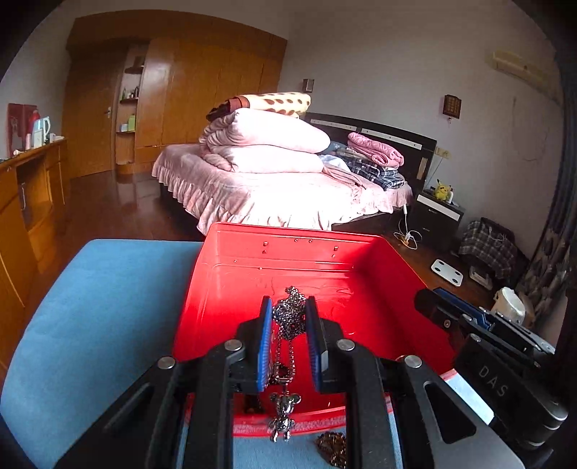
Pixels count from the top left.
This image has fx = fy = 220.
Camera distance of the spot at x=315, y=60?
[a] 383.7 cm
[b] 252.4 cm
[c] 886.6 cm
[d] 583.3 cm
[b] 252.4 cm
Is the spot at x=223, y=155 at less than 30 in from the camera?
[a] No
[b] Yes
[a] No
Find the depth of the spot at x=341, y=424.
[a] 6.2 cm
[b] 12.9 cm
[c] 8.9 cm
[b] 12.9 cm
